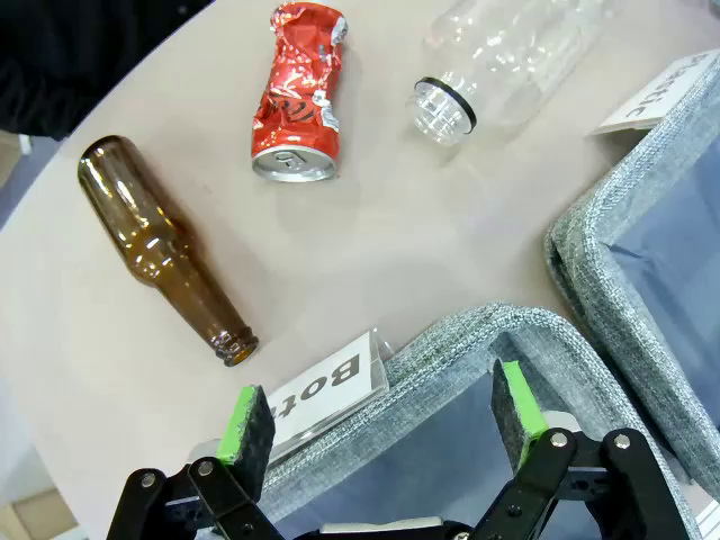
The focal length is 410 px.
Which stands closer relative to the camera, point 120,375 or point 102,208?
point 102,208

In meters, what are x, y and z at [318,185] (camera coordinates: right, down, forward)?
(-0.027, -0.060, 0.265)

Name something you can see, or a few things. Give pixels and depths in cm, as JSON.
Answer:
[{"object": "red can", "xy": [298, 97], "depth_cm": 22.9}]

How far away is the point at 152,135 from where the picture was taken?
292 mm

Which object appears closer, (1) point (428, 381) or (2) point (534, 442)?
(2) point (534, 442)

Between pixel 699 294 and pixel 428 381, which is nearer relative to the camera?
pixel 428 381

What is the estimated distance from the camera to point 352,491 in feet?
0.79

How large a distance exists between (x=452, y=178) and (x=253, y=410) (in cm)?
19.0

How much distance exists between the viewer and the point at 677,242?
216mm

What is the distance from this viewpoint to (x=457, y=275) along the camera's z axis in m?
0.24

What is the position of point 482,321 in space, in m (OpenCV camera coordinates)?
(0.055, 0.020, 0.178)

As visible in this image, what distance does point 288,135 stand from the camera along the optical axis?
0.22m

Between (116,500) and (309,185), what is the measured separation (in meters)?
0.31

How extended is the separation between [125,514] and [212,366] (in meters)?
0.20

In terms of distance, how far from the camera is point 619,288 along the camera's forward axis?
15.1 centimetres

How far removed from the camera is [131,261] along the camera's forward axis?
237mm

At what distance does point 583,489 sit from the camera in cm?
8.3

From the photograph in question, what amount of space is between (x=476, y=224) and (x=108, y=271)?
0.917 feet
